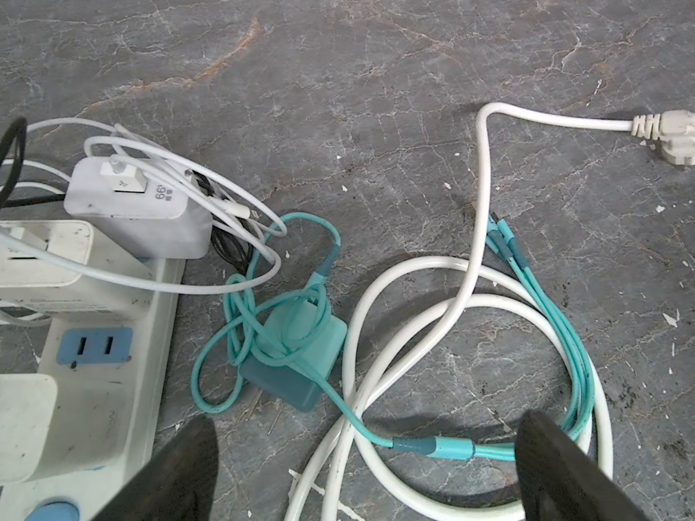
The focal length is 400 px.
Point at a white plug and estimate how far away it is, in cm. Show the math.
Pixel: (691, 137)
Edges: (677, 110), (677, 164)
Apparent size = 164 − 110 = 54 px
Actual size ≈ 3.6 cm
Depth = focal length × actual size ÷ apparent size = 400 × 3.6 ÷ 54 = 26.7 cm
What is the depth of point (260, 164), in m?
0.28
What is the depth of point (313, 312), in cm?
21.6
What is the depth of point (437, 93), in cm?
31.7
